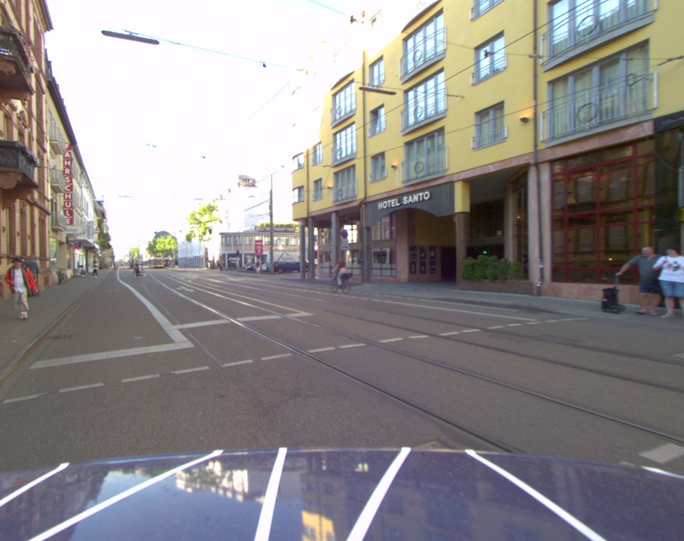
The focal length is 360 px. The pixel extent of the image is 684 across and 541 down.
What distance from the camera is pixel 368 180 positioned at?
2228 centimetres

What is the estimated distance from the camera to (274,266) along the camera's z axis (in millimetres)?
40698

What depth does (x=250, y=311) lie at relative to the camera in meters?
11.4

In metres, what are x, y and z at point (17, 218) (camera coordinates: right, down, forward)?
(-14.55, -2.33, 14.20)

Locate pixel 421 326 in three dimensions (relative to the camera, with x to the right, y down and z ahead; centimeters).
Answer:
(183, 135, 928)

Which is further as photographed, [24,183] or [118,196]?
[118,196]

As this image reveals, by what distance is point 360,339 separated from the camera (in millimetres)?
7567

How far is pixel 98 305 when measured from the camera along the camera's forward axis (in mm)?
13538

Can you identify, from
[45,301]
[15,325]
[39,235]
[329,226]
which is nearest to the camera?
[15,325]

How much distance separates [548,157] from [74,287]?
85.2ft

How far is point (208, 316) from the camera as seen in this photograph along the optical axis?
10.5 meters

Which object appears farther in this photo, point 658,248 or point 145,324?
point 658,248

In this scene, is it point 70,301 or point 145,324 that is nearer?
point 145,324

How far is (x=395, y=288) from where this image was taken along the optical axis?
2014 centimetres

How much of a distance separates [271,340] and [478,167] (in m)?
12.7

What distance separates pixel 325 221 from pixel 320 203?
20.8 ft

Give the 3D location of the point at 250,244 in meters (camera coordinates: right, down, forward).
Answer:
(-16.17, -4.51, 61.60)

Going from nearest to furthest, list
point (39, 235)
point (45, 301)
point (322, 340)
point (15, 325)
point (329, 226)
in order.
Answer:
point (322, 340) → point (15, 325) → point (45, 301) → point (39, 235) → point (329, 226)

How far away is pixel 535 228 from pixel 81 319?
16.0 metres

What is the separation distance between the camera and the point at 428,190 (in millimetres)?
18712

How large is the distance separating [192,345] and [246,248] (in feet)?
184

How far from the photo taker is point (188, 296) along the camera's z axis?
54.7 ft

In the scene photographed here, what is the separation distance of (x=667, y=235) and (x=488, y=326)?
6.12 m
